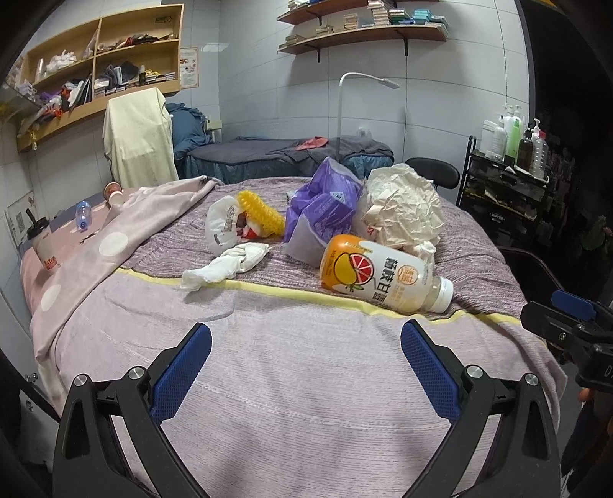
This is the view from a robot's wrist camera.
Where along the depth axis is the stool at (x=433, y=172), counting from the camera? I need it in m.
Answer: 0.990 m or so.
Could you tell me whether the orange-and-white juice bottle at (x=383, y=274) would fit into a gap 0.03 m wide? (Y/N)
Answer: N
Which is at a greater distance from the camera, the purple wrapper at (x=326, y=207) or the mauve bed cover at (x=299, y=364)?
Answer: The purple wrapper is deeper.
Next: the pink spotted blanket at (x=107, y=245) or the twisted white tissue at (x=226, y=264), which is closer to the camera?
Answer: The twisted white tissue is closest.
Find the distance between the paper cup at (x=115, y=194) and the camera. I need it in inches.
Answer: Maybe 25.1 in.
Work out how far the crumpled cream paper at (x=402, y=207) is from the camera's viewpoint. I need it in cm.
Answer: I'd say 30.7 cm.
